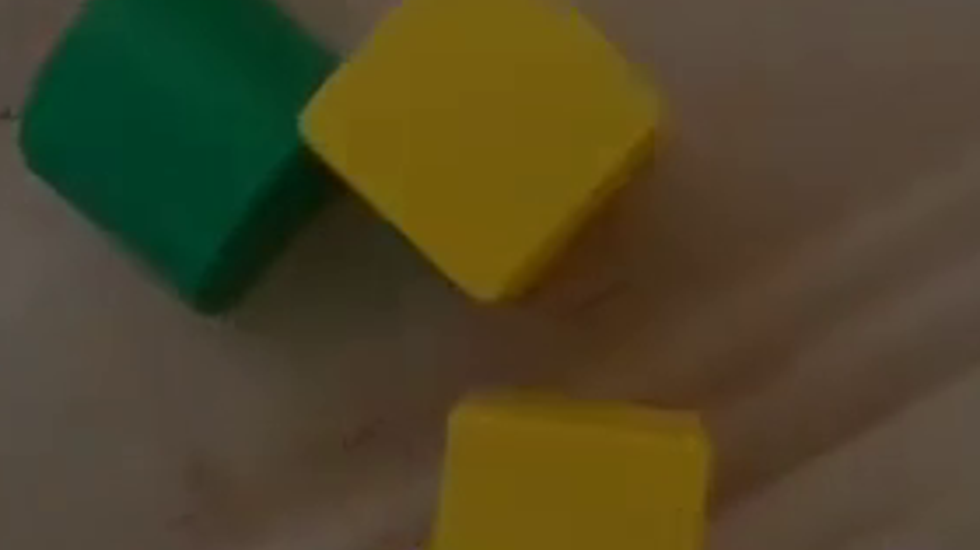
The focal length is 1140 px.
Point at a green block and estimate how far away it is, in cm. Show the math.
Position in the image: (169, 120)
Edge pixels: (98, 225), (285, 12)
Size in the image = √((285 − 98)² + (225 − 12)²) = 283 px
Physical size ≈ 3.3 cm
Depth = focal length × physical size / size in the image = 1140 × 3.3 / 283 = 13.3 cm
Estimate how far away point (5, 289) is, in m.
0.15
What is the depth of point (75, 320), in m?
0.15
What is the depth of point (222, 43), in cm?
12.4
